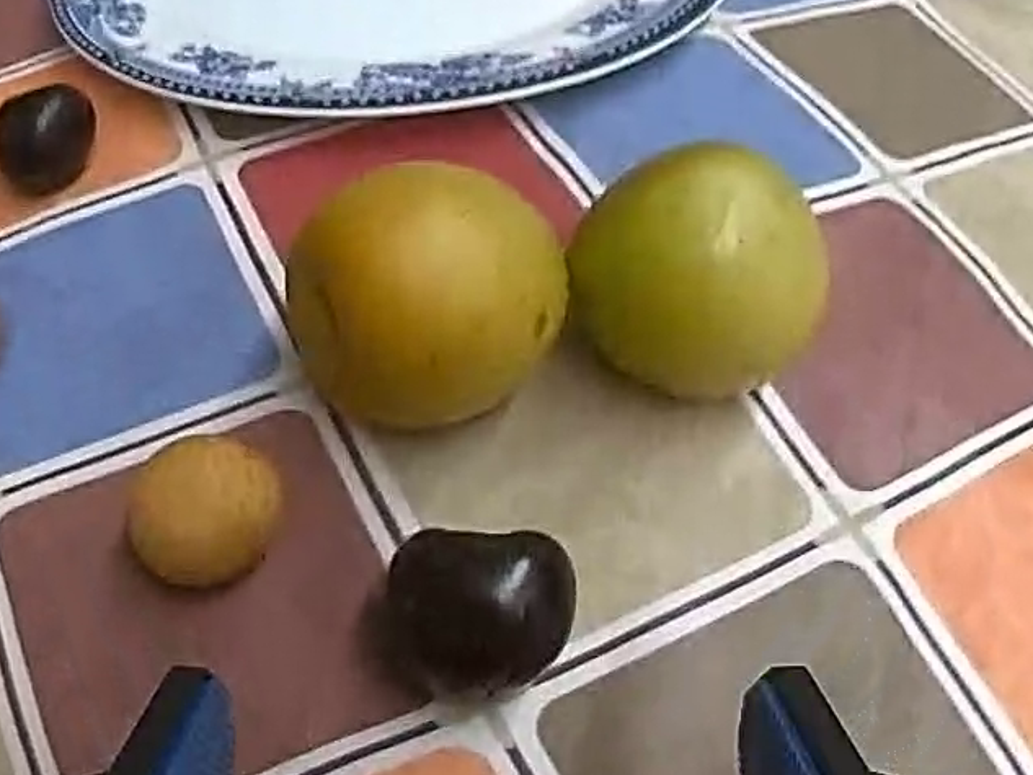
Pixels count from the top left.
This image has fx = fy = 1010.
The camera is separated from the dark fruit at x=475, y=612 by 14.9 cm.
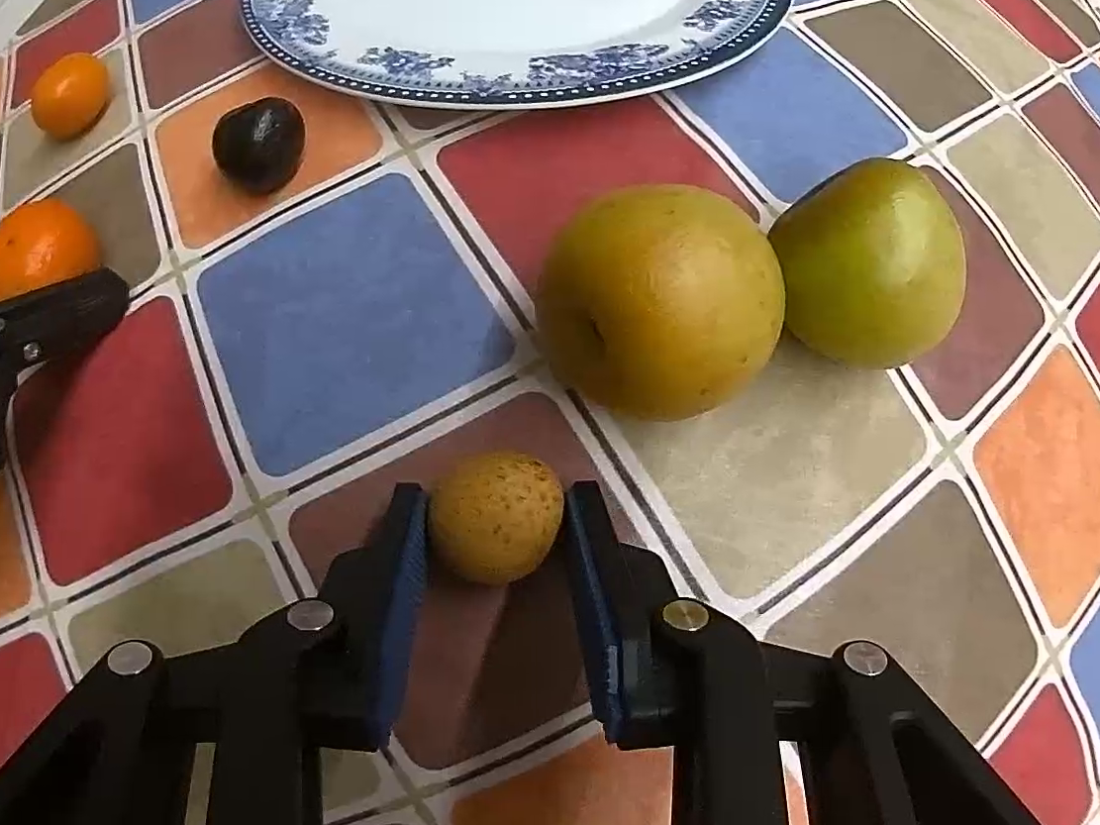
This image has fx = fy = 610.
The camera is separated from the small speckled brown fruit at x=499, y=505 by 10.9 cm.
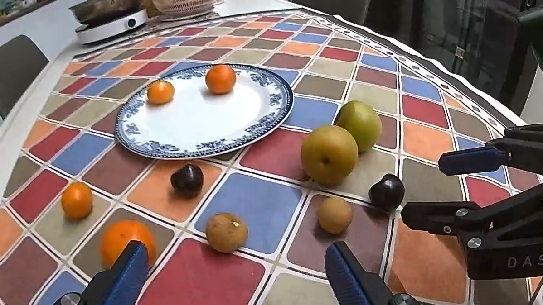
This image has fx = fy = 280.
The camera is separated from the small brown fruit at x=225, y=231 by 18.2 cm.
